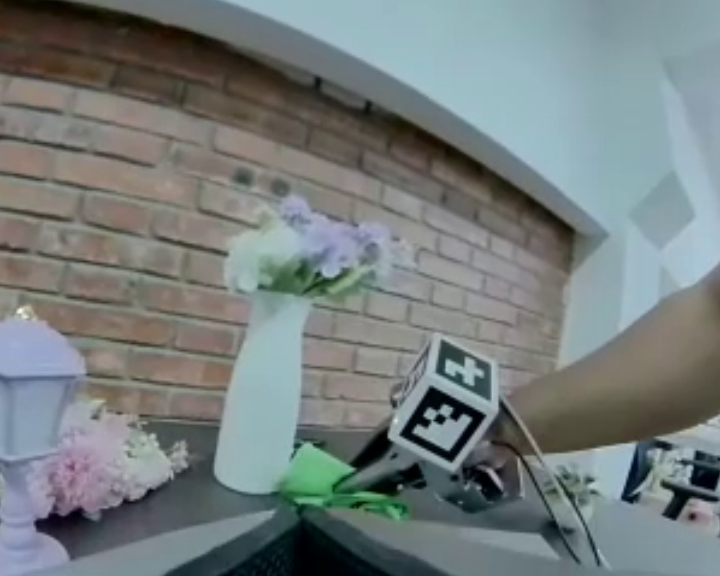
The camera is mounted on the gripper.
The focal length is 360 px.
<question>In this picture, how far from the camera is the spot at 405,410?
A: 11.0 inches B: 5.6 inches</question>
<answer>A</answer>
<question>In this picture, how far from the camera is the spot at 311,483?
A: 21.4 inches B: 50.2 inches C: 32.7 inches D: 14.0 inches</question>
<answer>D</answer>
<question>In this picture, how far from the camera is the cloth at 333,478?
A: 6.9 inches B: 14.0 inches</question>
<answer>B</answer>
